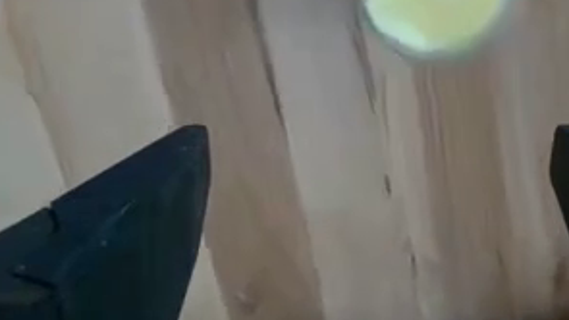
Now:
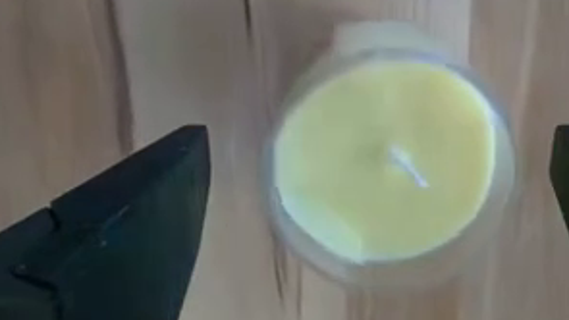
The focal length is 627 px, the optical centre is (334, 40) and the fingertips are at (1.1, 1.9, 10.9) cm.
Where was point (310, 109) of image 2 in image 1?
out of view
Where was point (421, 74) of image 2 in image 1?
out of view
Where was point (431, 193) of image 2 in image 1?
out of view
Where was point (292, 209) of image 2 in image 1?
[377, 20]
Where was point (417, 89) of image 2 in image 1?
out of view
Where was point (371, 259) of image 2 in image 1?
[430, 47]
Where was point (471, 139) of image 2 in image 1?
out of view
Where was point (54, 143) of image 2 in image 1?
[207, 22]
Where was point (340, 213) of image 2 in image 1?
[408, 21]
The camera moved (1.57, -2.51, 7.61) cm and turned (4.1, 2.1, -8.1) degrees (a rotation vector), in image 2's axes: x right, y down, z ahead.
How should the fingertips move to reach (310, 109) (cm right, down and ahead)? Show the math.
Match in image 1: out of view, so can't triangulate
Depth ≈ 12.6 cm
Right of the camera = (x − centre x) × depth ÷ focal length = (310 − 334) × 12.6 ÷ 627 = -0.5 cm
Down from the camera = (y − centre y) × depth ÷ focal length = (109 − 40) × 12.6 ÷ 627 = 1.4 cm
Offset = (right, down, depth) − fingertips = (-0.5, 1.4, 12.6) − (1.1, 1.9, 10.9) = (-1.6, -0.5, 1.7) cm
Would closing now pinch that exact spot? no
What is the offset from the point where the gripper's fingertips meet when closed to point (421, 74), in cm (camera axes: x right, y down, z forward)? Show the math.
Match in image 1: out of view, so can't triangulate
Depth ≈ 12.4 cm
Right of the camera = (x − centre x) × depth ÷ focal length = (421 − 334) × 12.4 ÷ 627 = 1.7 cm
Down from the camera = (y − centre y) × depth ÷ focal length = (74 − 40) × 12.4 ÷ 627 = 0.7 cm
Offset = (right, down, depth) − fingertips = (1.7, 0.7, 12.4) − (1.1, 1.9, 10.9) = (0.6, -1.2, 1.5) cm
Would closing now pinch that exact spot? no
